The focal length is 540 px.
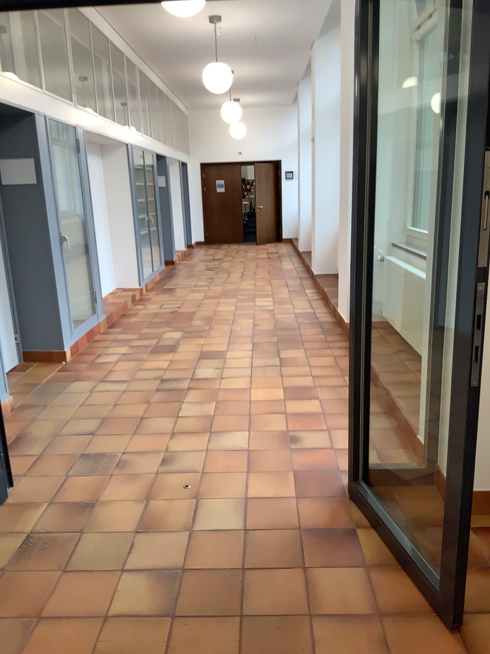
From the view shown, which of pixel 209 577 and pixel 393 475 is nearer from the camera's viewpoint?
pixel 209 577

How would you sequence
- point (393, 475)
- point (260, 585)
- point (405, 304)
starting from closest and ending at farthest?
point (260, 585), point (393, 475), point (405, 304)

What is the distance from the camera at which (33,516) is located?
2.61 metres

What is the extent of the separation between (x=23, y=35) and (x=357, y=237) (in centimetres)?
329

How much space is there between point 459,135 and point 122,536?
228cm

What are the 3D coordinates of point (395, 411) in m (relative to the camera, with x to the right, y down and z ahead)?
(0.98, 0.59, 3.50)

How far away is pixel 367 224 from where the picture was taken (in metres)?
2.47

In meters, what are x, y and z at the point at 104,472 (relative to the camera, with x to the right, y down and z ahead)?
(-0.77, 0.84, 2.99)

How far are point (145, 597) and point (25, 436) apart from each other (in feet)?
5.62

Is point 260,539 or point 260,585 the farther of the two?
point 260,539

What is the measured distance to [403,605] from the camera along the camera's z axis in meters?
1.99

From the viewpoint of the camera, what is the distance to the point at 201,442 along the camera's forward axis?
10.9ft

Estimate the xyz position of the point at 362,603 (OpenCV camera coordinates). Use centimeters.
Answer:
(44, 104, 200)

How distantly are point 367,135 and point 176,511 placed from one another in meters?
1.97

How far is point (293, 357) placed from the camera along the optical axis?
4.88 metres

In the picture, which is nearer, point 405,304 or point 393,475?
point 393,475

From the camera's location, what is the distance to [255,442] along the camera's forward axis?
3307mm

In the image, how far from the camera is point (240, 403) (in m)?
3.90

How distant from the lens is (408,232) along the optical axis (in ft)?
15.6

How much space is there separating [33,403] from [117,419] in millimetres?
736

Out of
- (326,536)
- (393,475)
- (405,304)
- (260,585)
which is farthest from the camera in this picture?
(405,304)

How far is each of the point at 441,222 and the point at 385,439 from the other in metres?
1.34

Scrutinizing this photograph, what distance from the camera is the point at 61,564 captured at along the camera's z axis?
2.27m
